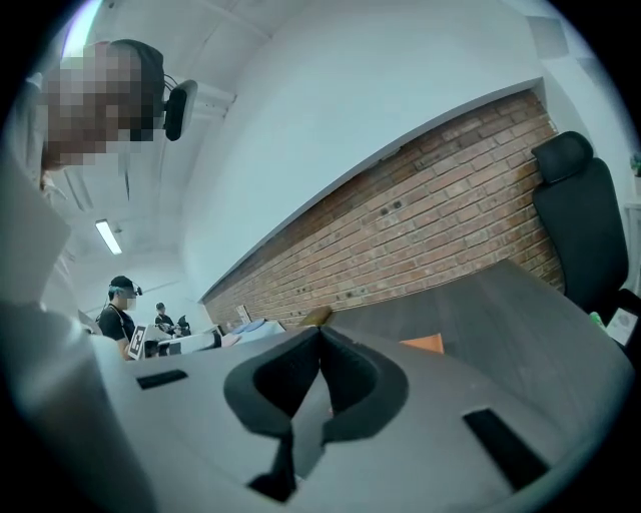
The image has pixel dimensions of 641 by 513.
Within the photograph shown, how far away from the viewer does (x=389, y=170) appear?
2.019ft

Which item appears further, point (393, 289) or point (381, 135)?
point (393, 289)

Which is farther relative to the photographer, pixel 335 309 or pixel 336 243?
pixel 335 309

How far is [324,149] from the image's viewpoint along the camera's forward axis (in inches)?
24.88

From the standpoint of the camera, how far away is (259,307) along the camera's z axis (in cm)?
151.8

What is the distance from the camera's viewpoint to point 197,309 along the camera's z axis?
3.101 metres

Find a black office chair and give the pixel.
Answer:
(576, 221)

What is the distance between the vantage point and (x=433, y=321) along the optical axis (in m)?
0.422

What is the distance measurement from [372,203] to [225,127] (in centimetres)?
151.6

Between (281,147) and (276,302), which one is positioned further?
(276,302)

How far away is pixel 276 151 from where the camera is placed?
0.781 metres

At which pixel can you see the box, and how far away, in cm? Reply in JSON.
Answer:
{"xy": [426, 344], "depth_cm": 28.6}

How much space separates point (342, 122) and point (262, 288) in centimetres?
141.0

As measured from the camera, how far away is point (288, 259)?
1.093 meters

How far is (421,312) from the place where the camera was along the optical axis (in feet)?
1.661

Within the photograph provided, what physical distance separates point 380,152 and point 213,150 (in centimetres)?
165.3

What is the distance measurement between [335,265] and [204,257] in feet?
6.467

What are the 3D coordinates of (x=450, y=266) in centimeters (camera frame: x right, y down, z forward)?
(59.0, 5.7, 55.5)

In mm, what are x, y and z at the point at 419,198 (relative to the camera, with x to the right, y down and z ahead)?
(442, -243, 577)
